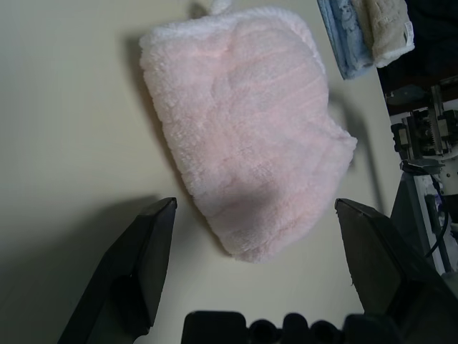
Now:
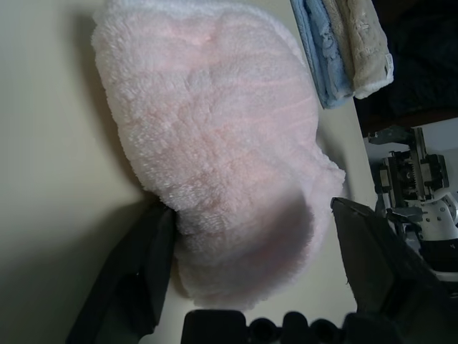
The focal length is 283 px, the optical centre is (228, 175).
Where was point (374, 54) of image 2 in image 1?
[392, 22]
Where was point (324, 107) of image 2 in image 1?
[344, 78]
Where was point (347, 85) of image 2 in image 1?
[366, 55]
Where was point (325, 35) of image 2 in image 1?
[344, 8]
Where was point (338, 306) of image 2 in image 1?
hidden
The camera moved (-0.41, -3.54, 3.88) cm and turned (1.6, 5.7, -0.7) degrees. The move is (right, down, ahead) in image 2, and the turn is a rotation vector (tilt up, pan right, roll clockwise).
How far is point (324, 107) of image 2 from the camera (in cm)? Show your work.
Same point in image 1: (344, 78)
Lens distortion: small
With the camera's turn undone = (344, 78) rotated by (-1.6, -5.7, 0.7) degrees = (313, 91)
Disparity in y = 91 − 107 = -16 px
Pixels from centre = 91 − 175 = -84 px
Depth = (focal length × move down − pixels from centre × move ahead) ÷ disparity = (283 × (-3.54) − (-84) × 3.88) ÷ (-16) = (-1001.82 − (-325.92)) ÷ (-16) = -675.9 ÷ (-16) = 42.2 cm
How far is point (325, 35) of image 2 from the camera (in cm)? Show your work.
Same point in image 1: (344, 8)
Lens distortion: small
With the camera's turn undone = (344, 8) rotated by (-1.6, -5.7, 0.7) degrees = (313, 25)
Disparity in x = 313 − 325 = -12 px
Pixels from centre = 313 − 228 = 85 px
Depth = (focal length × move right − pixels from centre × move ahead) ÷ disparity = (283 × (-0.41) − 85 × 3.88) ÷ (-12) = (-116.03 − 329.8) ÷ (-12) = -445.83 ÷ (-12) = 37.2 cm
